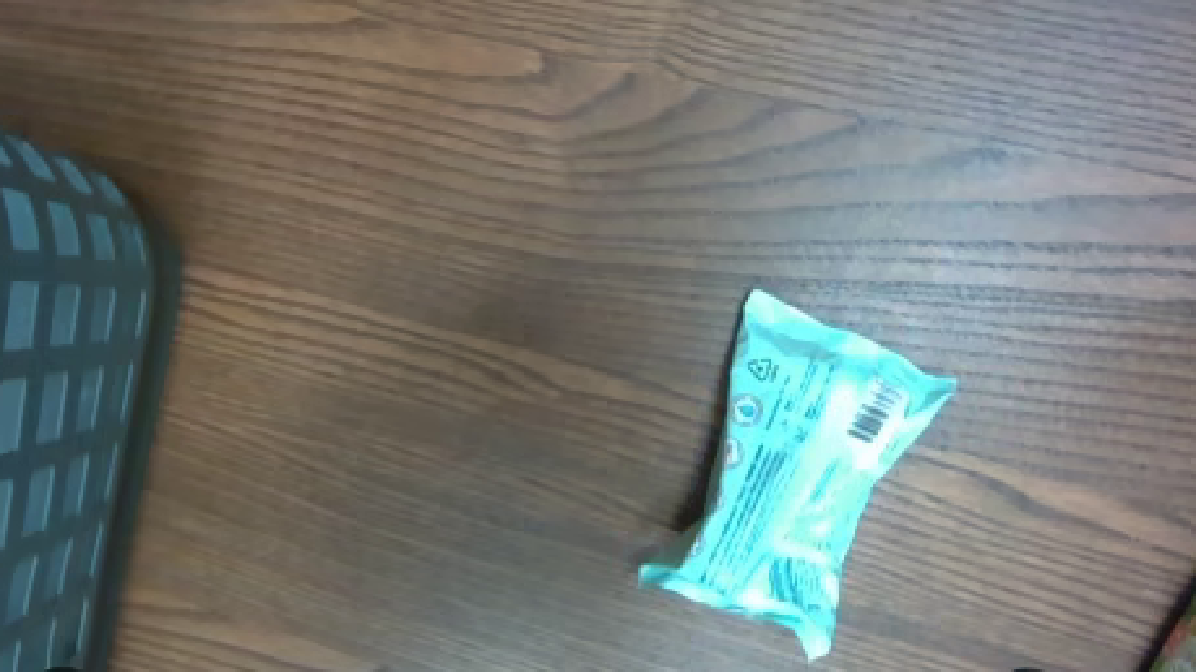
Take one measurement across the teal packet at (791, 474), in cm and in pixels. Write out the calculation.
True span ~ 12.1 cm
Endpoints: (730, 610), (855, 335)
Span in the image = sqrt((855 - 730)**2 + (610 - 335)**2) = 302 px
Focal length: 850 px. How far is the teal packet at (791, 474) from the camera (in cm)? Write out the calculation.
Distance = focal length * true span / span in the image = 850 * 12.1 / 302 = 34.1 cm
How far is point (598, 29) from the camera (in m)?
0.35
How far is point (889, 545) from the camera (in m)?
0.35
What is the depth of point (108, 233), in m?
0.32
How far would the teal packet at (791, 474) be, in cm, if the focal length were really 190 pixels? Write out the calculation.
Distance = focal length * true span / span in the image = 190 * 12.1 / 302 = 7.6 cm
